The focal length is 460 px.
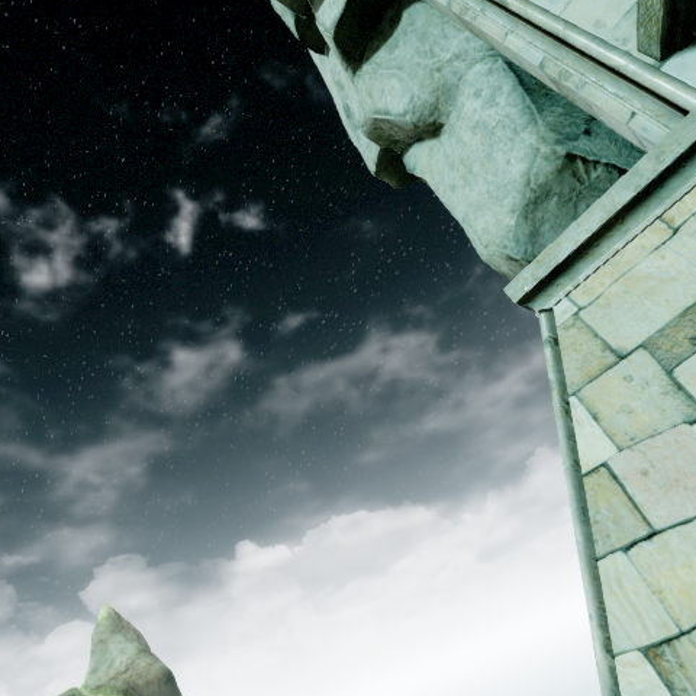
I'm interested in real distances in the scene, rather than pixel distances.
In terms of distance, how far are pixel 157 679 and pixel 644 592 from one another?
45.1 metres

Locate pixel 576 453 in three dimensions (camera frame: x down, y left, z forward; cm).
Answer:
(64, -135, 288)

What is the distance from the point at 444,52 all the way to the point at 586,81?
261cm

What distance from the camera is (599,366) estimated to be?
289 cm

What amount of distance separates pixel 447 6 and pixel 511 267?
254 cm

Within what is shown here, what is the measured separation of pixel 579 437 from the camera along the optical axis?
289 centimetres

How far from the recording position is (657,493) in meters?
2.56

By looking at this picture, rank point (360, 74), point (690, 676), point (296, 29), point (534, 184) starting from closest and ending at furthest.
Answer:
point (690, 676), point (534, 184), point (360, 74), point (296, 29)

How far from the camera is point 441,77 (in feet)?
18.0

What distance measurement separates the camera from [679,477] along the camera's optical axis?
251cm

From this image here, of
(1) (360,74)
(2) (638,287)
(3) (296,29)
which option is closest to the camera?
(2) (638,287)

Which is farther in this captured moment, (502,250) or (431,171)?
(431,171)

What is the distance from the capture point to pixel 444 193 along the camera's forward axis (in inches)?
233

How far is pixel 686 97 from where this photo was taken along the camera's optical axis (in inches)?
108

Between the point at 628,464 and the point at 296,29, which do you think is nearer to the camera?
the point at 628,464

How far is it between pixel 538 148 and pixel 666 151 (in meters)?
2.05

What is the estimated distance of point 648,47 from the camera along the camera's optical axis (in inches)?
115

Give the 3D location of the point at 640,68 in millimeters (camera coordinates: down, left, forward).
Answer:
(-1635, -1699, 2952)

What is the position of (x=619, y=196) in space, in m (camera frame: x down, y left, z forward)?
(-0.88, -1.58, 2.91)

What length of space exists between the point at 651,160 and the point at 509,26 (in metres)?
1.88

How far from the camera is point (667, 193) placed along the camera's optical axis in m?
2.81

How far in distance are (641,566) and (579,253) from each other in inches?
71.8

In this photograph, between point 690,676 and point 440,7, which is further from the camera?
point 440,7
